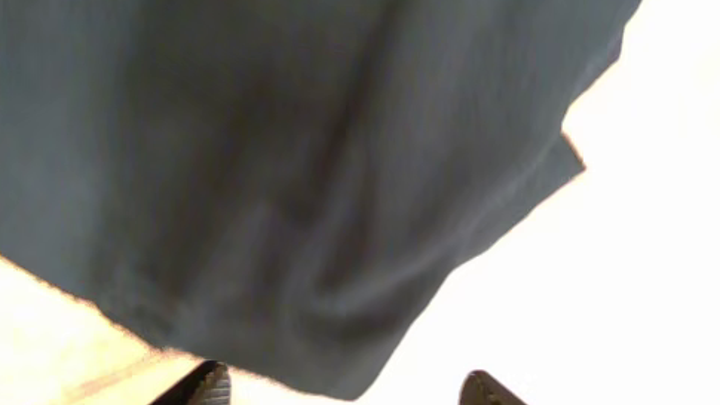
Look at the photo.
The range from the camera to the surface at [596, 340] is 24 centimeters.
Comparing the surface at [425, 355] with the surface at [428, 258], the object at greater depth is the surface at [425, 355].
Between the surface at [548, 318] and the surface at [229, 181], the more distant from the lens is the surface at [548, 318].
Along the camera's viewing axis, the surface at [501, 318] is 23 centimeters out.
